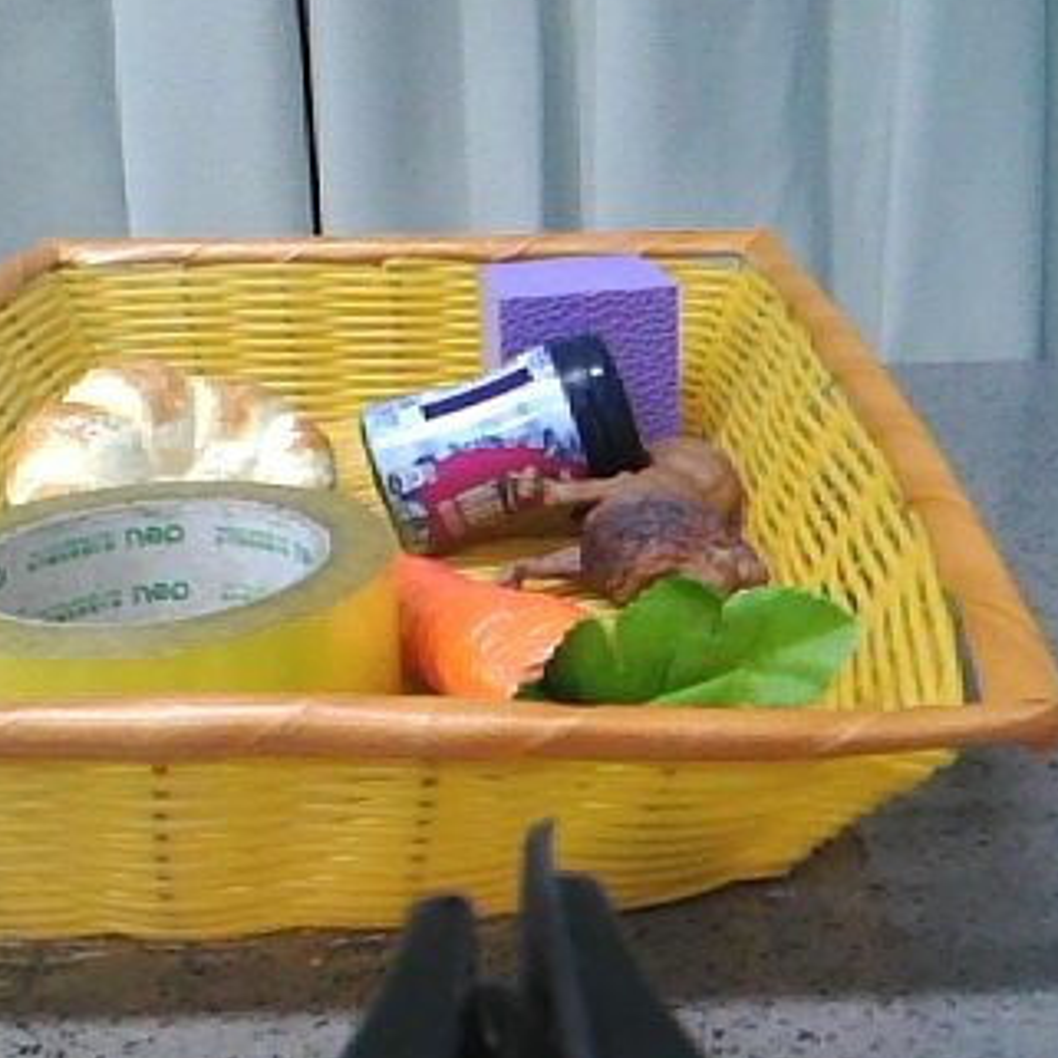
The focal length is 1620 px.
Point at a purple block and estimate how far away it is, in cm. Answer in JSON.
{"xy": [581, 327], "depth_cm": 52.3}
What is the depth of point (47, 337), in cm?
57.8
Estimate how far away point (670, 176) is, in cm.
73.3
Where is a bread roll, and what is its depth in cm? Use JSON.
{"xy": [163, 430], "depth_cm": 49.5}
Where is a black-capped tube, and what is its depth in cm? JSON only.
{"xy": [499, 459], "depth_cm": 47.4}
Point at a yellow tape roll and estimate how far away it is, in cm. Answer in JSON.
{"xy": [146, 594], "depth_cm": 40.0}
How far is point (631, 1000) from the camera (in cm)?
9.4
